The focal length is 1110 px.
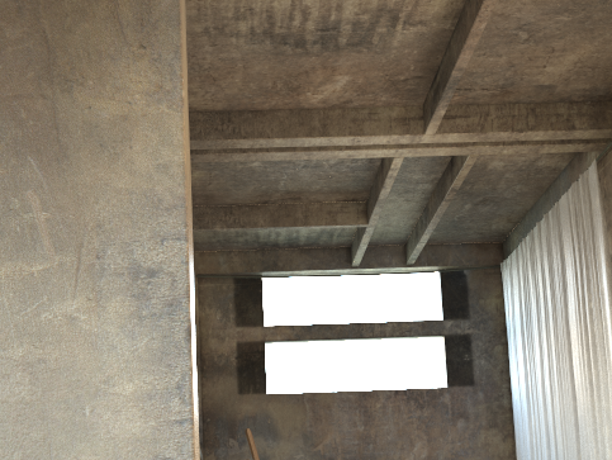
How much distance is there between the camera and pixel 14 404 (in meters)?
4.58

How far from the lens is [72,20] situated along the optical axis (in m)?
5.09

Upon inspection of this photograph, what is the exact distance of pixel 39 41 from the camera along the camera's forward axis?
16.6ft

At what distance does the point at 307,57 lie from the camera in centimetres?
1833

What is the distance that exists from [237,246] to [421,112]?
9.39 metres

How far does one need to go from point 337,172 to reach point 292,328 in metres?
6.43

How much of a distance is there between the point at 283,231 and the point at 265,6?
11354 millimetres

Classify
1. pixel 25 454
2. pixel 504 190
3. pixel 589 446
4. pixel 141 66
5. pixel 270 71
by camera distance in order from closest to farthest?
pixel 25 454, pixel 141 66, pixel 270 71, pixel 589 446, pixel 504 190

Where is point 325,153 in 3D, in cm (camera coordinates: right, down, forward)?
(35, -137, 2098)

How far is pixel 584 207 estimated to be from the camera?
872 inches

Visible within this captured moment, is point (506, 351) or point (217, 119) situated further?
point (506, 351)

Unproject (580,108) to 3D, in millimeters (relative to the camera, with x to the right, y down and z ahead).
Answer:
(4940, -2141, 20637)

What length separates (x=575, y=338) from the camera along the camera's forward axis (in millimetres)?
22723

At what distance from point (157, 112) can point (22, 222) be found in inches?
30.1

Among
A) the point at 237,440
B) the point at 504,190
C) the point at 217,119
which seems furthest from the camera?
the point at 237,440

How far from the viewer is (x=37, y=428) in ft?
14.9

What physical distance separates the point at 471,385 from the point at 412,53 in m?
12.6

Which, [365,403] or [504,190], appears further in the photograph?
[365,403]

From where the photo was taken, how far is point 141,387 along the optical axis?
463 centimetres

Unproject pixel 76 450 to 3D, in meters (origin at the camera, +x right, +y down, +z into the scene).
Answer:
(-0.95, 0.91, 4.54)

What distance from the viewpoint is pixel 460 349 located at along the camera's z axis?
28916 millimetres

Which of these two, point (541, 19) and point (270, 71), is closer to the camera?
point (541, 19)

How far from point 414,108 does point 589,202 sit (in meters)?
4.19
